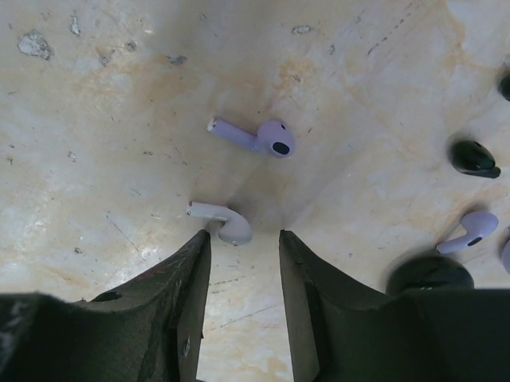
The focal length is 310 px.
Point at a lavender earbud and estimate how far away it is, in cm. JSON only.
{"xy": [273, 139], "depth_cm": 11.0}
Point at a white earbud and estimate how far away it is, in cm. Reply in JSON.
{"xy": [236, 232], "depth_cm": 14.5}
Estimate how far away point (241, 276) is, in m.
0.172
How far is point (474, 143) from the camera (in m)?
0.132
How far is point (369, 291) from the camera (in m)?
0.077
